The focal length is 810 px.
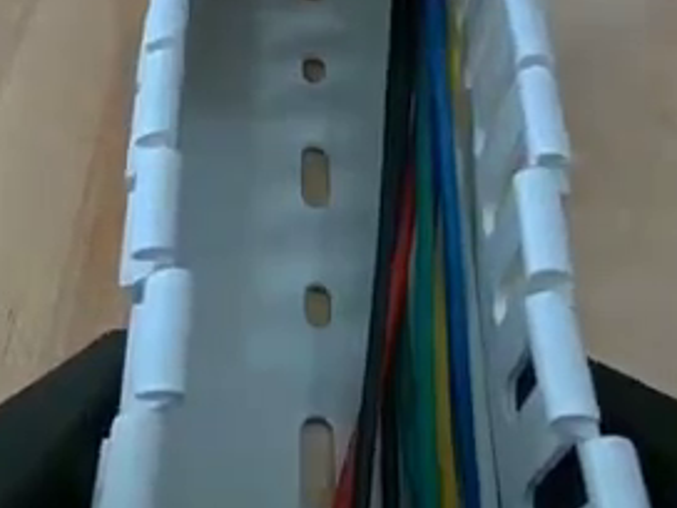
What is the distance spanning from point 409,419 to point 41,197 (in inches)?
3.07

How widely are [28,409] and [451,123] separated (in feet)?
0.249

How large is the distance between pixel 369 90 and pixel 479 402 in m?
0.066

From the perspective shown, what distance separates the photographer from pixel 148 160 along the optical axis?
0.087 metres

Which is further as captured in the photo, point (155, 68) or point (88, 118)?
point (88, 118)

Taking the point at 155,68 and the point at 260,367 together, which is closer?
the point at 155,68

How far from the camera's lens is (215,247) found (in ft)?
0.442

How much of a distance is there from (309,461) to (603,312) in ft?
0.207

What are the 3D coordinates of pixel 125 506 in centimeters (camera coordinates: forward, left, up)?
(7.1, 1.9, -2.3)

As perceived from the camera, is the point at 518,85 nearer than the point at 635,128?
Yes

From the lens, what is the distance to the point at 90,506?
2.96 inches

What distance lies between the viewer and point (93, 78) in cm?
15.9

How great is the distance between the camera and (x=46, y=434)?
73mm

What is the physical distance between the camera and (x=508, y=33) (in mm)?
108

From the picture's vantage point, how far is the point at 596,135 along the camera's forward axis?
0.171 m

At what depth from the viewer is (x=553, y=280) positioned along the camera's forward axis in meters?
0.090

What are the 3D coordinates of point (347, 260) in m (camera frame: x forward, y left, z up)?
(0.136, -0.001, -0.001)
